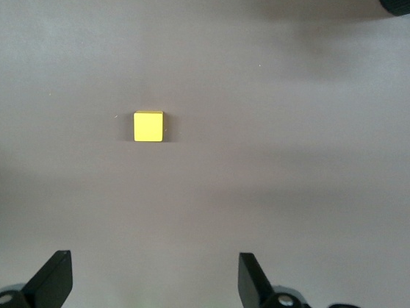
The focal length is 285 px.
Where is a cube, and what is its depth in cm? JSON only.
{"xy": [149, 126], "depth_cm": 49.9}
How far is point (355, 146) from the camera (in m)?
0.555
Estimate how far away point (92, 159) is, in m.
0.569
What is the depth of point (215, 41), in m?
0.510
